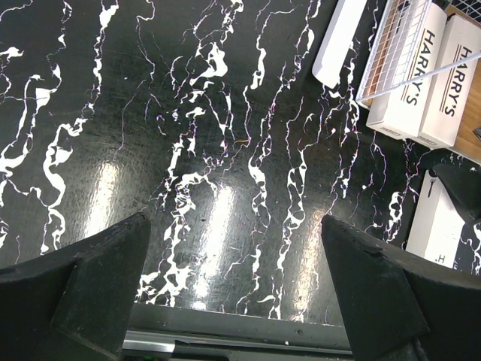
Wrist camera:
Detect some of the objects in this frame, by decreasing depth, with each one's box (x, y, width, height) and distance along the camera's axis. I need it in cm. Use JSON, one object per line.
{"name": "white rectangular box", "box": [406, 171, 58, 97], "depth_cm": 39.6}
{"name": "white rectangular box", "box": [413, 15, 68, 134], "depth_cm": 37.8}
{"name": "white wire basket", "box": [356, 0, 125, 104], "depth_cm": 36.9}
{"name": "white rectangular box", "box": [312, 0, 55, 89], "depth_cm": 36.1}
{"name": "white rectangular box", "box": [367, 4, 80, 135], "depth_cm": 35.8}

